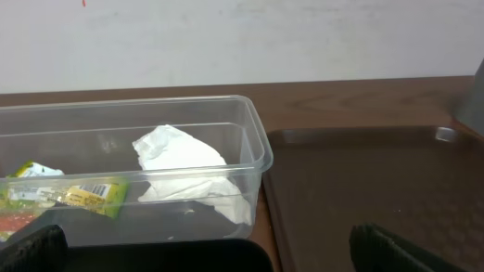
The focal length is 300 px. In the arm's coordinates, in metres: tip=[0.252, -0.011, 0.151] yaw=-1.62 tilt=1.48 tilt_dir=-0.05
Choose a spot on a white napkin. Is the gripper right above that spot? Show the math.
White napkin: pixel (169, 149)
Where the gripper would land: below the image
Offset right in the image ≈ -0.047 m
Offset up in the image ≈ 0.222 m
Image right, in the arm's axes = (cos(yaw), sin(yaw)) = (cos(-1.62), sin(-1.62)) = (-0.049, -0.999)
Image up, in the arm's axes = (-sin(yaw), cos(yaw)) = (0.999, -0.049)
Move = offset right · image right + offset up · image up = -0.047 · (-0.049, -0.999) + 0.222 · (0.999, -0.049) = (0.224, 0.036) m
Goal = tip + move = (0.252, -0.011) + (0.224, 0.036) = (0.476, 0.025) m
Distance to move = √(0.224² + 0.036²) = 0.227 m
Lined up (within 0.02 m)? 0.227 ≥ 0.02, so no
